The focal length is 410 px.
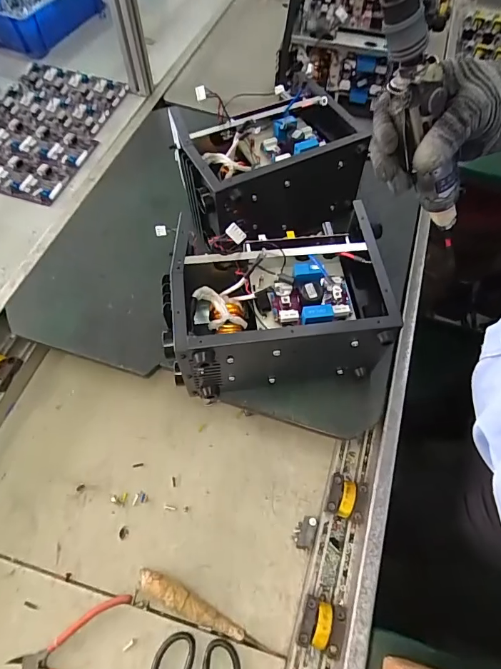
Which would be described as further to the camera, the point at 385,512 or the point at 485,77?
the point at 385,512

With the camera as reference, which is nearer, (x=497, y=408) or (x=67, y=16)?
(x=497, y=408)

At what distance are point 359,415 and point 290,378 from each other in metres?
0.113

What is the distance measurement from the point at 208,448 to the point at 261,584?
19.9cm

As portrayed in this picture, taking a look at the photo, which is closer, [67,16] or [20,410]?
[20,410]

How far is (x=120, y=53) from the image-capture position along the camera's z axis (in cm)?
89.5

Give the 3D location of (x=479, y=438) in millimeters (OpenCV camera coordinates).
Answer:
(249, 112, 428)

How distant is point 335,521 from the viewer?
0.565 metres

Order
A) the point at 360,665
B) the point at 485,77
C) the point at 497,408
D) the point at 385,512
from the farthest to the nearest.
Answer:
the point at 385,512 > the point at 360,665 > the point at 497,408 > the point at 485,77

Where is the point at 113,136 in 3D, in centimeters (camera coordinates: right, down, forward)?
(-28.3, -41.2, 86.8)

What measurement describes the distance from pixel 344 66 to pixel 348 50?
34 mm

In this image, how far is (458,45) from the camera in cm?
110.1

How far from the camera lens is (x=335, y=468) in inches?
23.22

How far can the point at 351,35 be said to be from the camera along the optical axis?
81.2 centimetres

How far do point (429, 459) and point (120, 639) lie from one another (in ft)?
2.759

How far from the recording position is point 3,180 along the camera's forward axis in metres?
0.789

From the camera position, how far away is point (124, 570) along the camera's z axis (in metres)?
0.557

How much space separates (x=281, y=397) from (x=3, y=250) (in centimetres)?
53.5

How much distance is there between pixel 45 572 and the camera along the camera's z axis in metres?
0.558

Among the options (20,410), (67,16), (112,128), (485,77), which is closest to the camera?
(485,77)

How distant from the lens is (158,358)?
615 millimetres

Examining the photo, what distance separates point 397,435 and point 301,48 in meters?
0.798

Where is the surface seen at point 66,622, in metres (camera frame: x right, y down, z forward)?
(-0.230, 0.362, 0.529)
